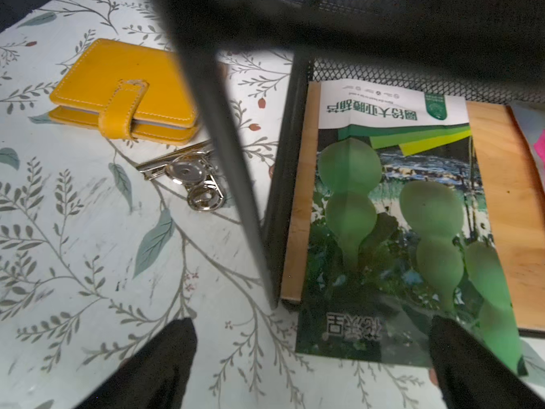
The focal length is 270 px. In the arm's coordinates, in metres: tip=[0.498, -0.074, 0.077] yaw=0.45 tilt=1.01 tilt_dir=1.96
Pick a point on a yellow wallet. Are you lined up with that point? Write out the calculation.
Yellow wallet: at (121, 93)
Spot straight below the gripper: (298, 339)
Gap right in the image: about -0.129 m
Gap up in the image: about 0.142 m
Image right, in the arm's axes = (cos(yaw), sin(yaw)) = (cos(0.45), sin(0.45)) = (0.900, 0.435)
Image up, in the arm's axes = (-sin(yaw), cos(yaw)) = (-0.435, 0.900)
Move = gap right * image right + gap up * image up = -0.129 * (0.900, 0.435) + 0.142 * (-0.435, 0.900) = (-0.178, 0.072) m
New position = tip + move = (0.498, -0.074) + (-0.178, 0.072) = (0.320, -0.002) m
Distance to move = sqrt((-0.178)^2 + 0.072^2) = 0.192 m
Lined up (within 0.02 m)? 0.192 >= 0.02, so no
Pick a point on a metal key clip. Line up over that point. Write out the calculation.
Metal key clip: at (186, 165)
Spot straight below the gripper: (298, 339)
Gap right in the image: about -0.079 m
Gap up in the image: about 0.098 m
Image right, in the arm's axes = (cos(yaw), sin(yaw)) = (cos(0.45), sin(0.45)) = (0.900, 0.435)
Image up, in the arm's axes = (-sin(yaw), cos(yaw)) = (-0.435, 0.900)
Move = gap right * image right + gap up * image up = -0.079 * (0.900, 0.435) + 0.098 * (-0.435, 0.900) = (-0.114, 0.054) m
New position = tip + move = (0.498, -0.074) + (-0.114, 0.054) = (0.384, -0.020) m
Distance to move = sqrt((-0.114)^2 + 0.054^2) = 0.126 m
Already lined up (within 0.02 m)? 0.126 >= 0.02, so no
